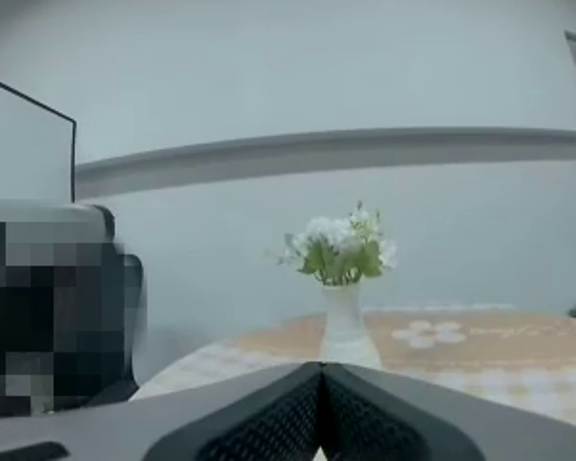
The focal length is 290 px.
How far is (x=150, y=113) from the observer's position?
4.337ft

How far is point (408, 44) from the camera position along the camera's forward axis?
4.027 feet

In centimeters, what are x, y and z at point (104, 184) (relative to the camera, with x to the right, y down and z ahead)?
(-102.5, -24.8, 149.0)

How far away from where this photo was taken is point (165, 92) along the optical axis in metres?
1.316

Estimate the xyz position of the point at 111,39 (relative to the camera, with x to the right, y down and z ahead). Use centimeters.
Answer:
(-102.0, -105.5, 134.4)

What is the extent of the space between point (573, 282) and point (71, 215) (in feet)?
7.326

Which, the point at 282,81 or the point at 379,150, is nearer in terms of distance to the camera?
the point at 282,81

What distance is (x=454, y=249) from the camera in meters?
1.355

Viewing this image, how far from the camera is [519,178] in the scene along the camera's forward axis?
4.337 ft

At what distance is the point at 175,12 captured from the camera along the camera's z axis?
1.316m

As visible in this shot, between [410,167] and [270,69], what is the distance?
0.849 m

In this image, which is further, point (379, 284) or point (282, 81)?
point (379, 284)

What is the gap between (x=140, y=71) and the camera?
1328 mm

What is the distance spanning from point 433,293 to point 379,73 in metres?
1.152

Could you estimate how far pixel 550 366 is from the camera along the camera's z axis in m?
0.343

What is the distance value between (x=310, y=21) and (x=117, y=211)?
4.631 ft

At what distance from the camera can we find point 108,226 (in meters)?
0.138

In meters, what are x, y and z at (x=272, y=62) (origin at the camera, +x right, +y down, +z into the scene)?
(-0.090, -0.808, 1.277)

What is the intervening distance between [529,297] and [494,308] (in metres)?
1.055

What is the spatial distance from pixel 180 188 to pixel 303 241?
3.993 ft

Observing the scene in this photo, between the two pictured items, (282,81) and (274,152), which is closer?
(282,81)
